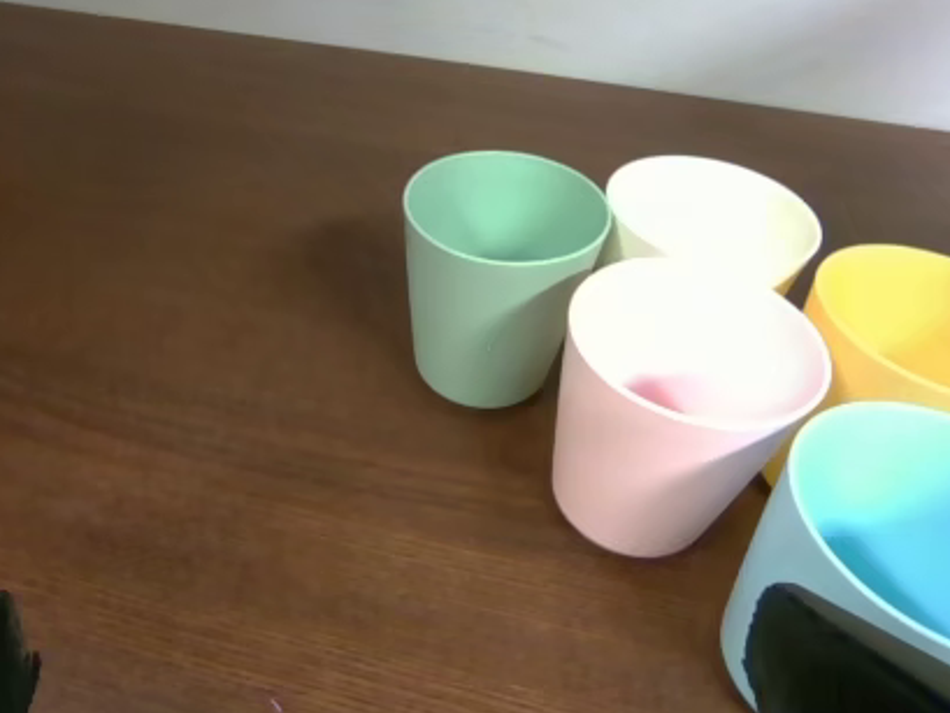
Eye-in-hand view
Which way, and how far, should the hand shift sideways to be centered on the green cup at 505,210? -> right 4.4cm
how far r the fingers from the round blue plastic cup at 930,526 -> 20.1cm
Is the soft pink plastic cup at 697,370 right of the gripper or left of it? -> right
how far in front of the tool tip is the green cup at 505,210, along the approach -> 23.6cm
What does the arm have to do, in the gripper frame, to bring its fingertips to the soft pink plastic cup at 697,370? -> right 10.8cm, then down 4.9cm, then forward 17.1cm
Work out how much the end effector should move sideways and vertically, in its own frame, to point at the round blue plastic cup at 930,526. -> right 15.7cm, then down 6.8cm
